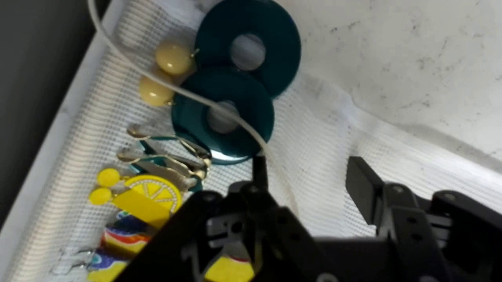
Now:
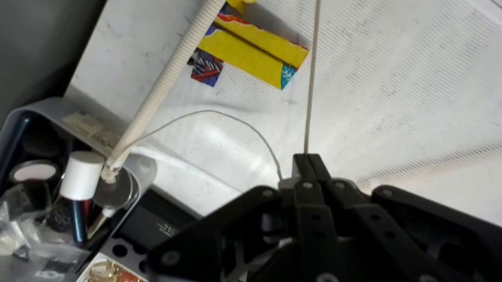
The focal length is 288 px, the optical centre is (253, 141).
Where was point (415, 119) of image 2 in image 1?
out of view
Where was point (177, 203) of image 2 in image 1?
out of view
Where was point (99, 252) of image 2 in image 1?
out of view
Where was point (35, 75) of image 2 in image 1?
out of view
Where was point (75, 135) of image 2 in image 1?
out of view
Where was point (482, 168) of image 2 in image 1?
out of view
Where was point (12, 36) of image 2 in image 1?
out of view
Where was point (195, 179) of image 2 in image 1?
out of view
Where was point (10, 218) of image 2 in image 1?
out of view
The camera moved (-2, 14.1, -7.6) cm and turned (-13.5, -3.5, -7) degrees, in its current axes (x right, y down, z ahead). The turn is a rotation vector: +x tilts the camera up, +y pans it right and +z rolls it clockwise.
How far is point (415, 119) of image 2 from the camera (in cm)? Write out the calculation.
Same point in image 1: out of view, so can't triangulate
Estimated depth ≈ 29.2 cm
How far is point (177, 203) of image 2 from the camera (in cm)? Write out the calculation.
Same point in image 1: out of view, so can't triangulate
Estimated depth ≈ 35.9 cm
